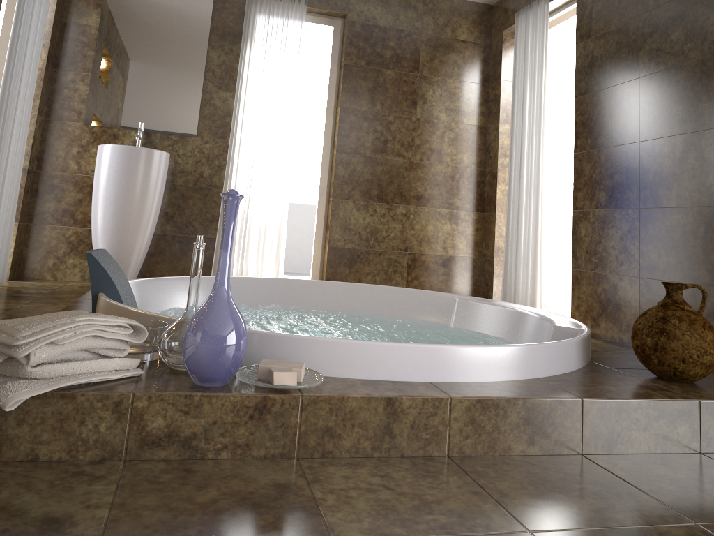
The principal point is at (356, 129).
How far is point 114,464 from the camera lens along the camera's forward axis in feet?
3.70

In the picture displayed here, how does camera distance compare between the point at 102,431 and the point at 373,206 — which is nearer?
the point at 102,431

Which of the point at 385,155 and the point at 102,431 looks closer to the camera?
the point at 102,431

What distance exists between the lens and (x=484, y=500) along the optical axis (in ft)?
3.61

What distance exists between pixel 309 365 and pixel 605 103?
275 cm

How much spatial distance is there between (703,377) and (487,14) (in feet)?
12.8

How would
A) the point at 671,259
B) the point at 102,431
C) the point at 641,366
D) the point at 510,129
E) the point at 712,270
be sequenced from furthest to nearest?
the point at 510,129, the point at 671,259, the point at 712,270, the point at 641,366, the point at 102,431

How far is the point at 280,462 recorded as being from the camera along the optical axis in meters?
1.20

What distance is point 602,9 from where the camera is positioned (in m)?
3.70

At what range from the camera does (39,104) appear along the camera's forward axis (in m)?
3.98

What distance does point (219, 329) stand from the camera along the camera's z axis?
125 cm

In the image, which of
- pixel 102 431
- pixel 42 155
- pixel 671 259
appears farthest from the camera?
pixel 42 155

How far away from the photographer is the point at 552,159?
472 cm

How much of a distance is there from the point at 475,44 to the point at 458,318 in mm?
2862

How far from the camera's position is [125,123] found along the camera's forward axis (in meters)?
4.28

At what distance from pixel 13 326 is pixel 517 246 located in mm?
3587

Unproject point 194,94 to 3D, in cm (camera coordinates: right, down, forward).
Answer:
(-119, -26, 443)

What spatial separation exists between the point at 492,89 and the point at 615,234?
1927 mm

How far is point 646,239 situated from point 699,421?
5.78 feet

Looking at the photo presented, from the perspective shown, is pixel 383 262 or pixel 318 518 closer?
pixel 318 518

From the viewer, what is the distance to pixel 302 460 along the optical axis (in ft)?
4.01

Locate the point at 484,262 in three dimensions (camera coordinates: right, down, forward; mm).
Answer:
(1013, 1056, 4798)

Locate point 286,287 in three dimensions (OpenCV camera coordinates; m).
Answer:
(-0.36, 0.80, 3.06)
